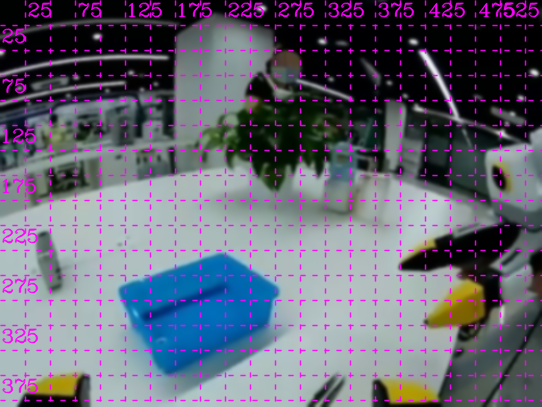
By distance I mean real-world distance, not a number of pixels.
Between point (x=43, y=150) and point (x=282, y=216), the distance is 489.6 cm.
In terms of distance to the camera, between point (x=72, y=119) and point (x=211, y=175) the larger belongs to point (x=72, y=119).
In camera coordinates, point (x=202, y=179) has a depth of 107.5 cm.
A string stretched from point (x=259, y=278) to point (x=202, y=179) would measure 81.5 cm.
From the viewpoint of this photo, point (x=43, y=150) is 334.7 cm away.
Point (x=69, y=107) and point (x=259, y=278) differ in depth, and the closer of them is point (x=259, y=278).
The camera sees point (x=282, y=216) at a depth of 71.1 cm.
